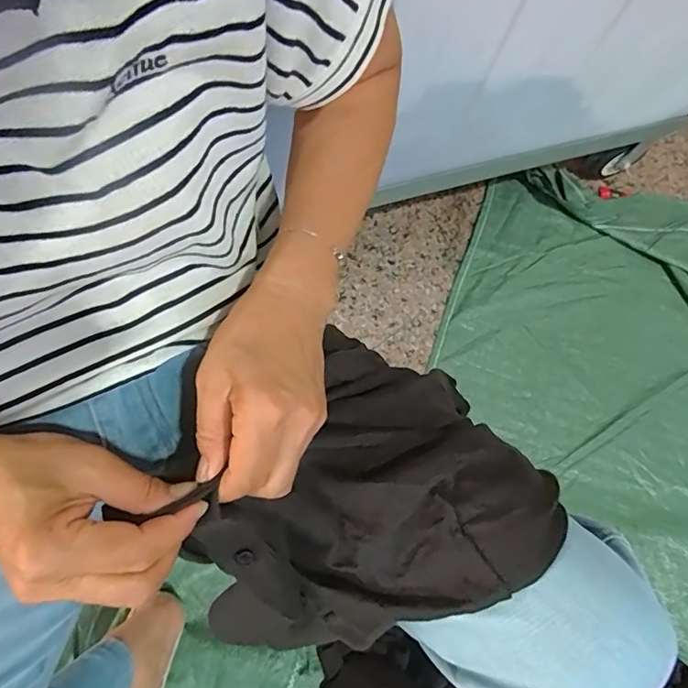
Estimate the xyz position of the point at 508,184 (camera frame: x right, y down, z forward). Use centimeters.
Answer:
(31.2, -30.1, 97.0)

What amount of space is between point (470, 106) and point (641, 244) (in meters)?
0.508

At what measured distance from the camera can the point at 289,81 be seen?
280 millimetres

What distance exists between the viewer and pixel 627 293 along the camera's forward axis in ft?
2.972

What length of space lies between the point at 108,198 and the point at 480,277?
2.417 ft

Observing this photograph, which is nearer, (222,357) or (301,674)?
(222,357)

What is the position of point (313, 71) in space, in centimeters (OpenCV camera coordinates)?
(-1.6, -14.8, 27.8)

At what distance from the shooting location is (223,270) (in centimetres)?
33.0

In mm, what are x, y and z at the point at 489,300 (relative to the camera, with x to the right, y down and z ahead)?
(252, -76, 888)

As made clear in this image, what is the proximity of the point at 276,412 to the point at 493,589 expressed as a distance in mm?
176

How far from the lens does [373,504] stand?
0.328 m

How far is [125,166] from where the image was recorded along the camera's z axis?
0.738ft

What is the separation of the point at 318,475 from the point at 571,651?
18.4 cm

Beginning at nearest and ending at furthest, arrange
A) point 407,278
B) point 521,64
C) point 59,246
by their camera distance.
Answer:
1. point 59,246
2. point 521,64
3. point 407,278

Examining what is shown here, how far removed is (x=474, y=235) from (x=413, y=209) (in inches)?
4.74

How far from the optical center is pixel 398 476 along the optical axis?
32.8cm

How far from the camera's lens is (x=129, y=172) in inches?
8.93

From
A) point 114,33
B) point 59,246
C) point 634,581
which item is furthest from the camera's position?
point 634,581

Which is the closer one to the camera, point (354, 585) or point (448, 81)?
point (354, 585)

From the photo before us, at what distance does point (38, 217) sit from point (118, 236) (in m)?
0.032

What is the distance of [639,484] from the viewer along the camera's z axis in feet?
2.577

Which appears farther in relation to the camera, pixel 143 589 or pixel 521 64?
pixel 521 64

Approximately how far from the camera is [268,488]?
291 mm
